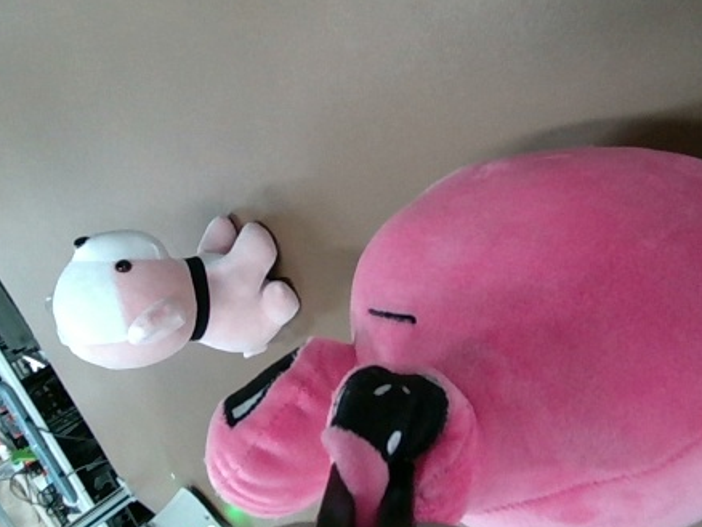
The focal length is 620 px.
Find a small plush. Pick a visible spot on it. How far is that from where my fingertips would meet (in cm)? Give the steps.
Where the fingertips would meet: pixel (373, 494), depth ~ 16.4 cm
Small plush: pixel (162, 301), depth ~ 47.1 cm
Ahead = object depth - fingertip depth = 47.1 - 16.4 = 30.7 cm
Right of the fingertips ~ -18.0 cm
Down from the fingertips ~ -3.4 cm
Total distance = sqrt(ahead**2 + right**2 + down**2) = sqrt(30.7**2 + (-18.0)**2 + (-3.4)**2) = 35.7 cm
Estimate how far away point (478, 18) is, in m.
0.313
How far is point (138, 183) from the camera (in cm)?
68.9
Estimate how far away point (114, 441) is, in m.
1.510
